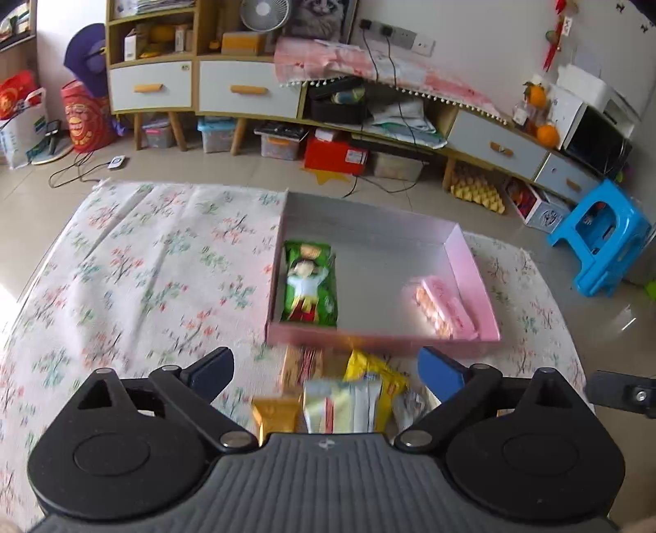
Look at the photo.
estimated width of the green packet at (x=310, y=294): 4.5 cm.
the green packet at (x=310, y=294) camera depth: 27.0 cm.
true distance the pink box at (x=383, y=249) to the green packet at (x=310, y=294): 16.5 cm.
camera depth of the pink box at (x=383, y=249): 39.8 cm.
